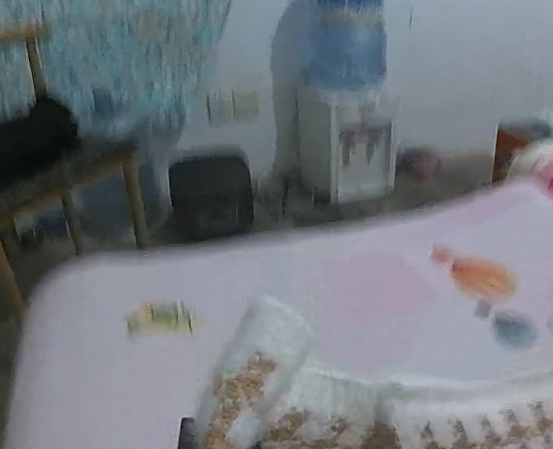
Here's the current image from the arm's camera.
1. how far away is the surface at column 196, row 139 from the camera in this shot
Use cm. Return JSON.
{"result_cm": 164.2}
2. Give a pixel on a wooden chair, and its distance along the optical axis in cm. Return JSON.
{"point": [105, 158], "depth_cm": 96.4}
